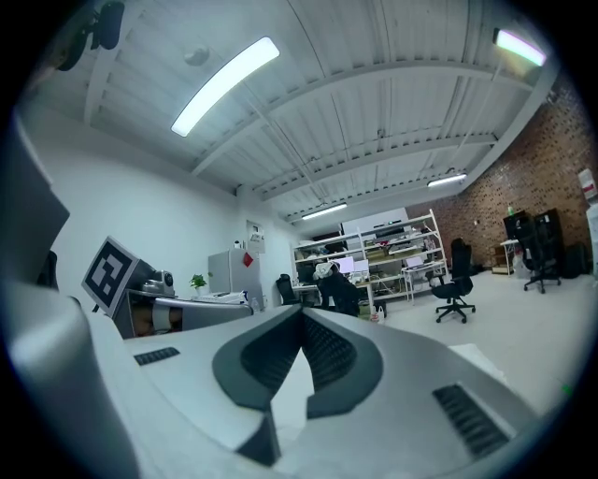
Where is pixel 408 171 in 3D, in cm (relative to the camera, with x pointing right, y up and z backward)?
(247.6, 154.6, -259.2)

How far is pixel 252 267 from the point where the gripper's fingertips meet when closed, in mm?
1857

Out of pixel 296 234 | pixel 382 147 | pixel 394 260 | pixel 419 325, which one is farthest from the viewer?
pixel 296 234

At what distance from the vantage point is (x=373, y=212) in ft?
12.559

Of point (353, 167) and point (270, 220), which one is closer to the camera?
point (353, 167)

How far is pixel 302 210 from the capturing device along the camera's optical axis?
4.196m

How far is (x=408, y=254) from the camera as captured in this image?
278.7 centimetres

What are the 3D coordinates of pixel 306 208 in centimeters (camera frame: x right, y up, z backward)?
(14.5, 89.5, -403.6)

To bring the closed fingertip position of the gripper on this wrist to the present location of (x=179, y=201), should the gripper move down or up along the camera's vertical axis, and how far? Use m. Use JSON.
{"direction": "up", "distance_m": 0.554}

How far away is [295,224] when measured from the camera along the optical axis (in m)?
4.717

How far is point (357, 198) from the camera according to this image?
11.845ft

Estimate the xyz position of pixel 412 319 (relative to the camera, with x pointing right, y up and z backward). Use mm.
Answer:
(1786, -1292, -1723)

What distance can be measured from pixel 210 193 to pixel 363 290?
3.581 m

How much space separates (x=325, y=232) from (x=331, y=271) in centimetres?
362.7

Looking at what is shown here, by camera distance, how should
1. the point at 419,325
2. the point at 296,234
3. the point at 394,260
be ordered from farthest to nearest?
the point at 296,234 > the point at 394,260 > the point at 419,325

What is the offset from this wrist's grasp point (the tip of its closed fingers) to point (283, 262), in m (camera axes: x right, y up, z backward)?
(-0.443, -0.554, -3.473)

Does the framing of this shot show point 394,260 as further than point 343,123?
Yes

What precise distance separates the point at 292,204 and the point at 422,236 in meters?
3.344

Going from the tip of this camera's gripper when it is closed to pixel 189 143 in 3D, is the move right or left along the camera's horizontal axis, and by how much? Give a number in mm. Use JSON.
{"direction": "left", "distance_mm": 1494}

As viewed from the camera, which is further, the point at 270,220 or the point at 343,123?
the point at 270,220

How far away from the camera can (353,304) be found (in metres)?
1.916

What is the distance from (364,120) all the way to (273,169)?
1634mm

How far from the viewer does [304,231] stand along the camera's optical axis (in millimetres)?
4762

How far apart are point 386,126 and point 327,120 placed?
0.904 m

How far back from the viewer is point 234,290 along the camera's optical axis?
146.2 cm

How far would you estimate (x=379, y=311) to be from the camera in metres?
2.030

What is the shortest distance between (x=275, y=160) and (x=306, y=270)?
271.9 cm
